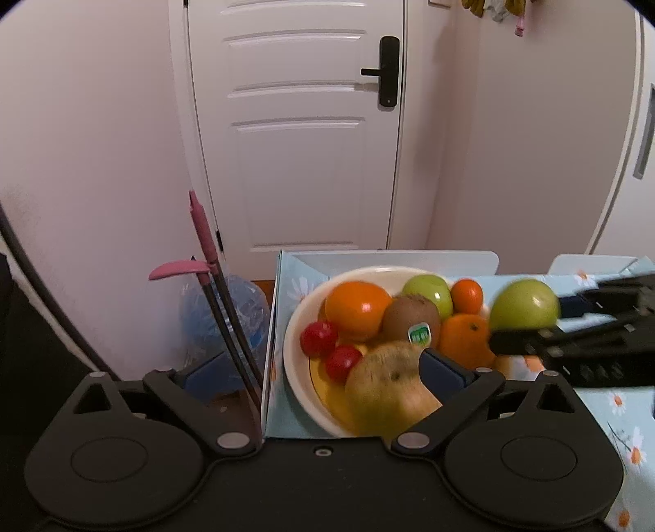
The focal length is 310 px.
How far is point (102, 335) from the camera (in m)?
0.57
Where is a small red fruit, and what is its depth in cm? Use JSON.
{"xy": [319, 337], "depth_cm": 24.5}
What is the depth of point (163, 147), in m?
0.85
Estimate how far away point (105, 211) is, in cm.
58.8
